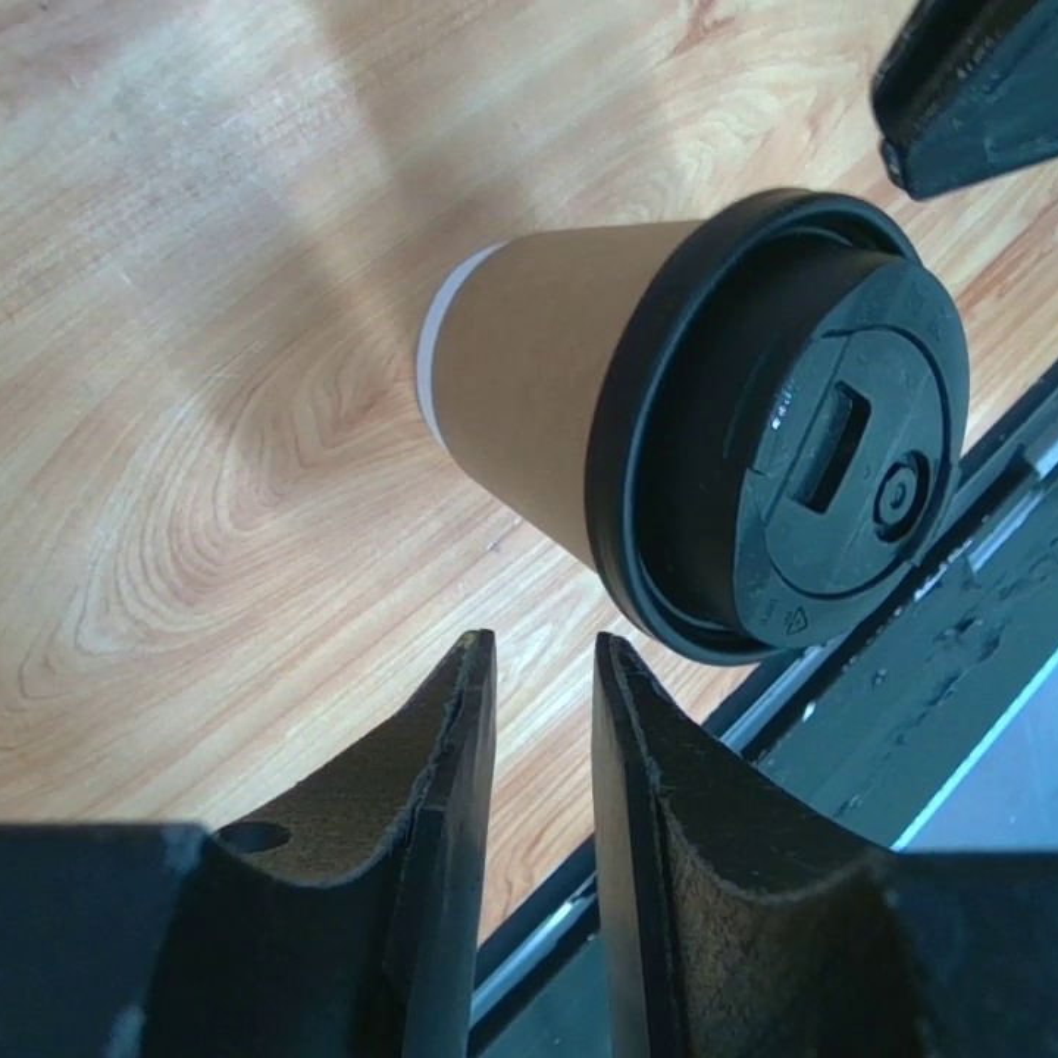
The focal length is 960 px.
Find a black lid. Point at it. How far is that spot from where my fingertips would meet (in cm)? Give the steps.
Where the fingertips would meet: at (543, 660), depth: about 14.9 cm
Black lid: at (779, 413), depth: about 15.0 cm
Ahead = object depth - fingertip depth = 15.0 - 14.9 = 0.1 cm
Right of the fingertips: about 3.7 cm
Down from the fingertips: about -3.8 cm
Distance = sqrt(ahead^2 + right^2 + down^2) = sqrt(0.1^2 + 3.7^2 + (-3.8)^2) = 5.3 cm
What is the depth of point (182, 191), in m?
0.188
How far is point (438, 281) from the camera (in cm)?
22.7
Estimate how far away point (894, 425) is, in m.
0.172
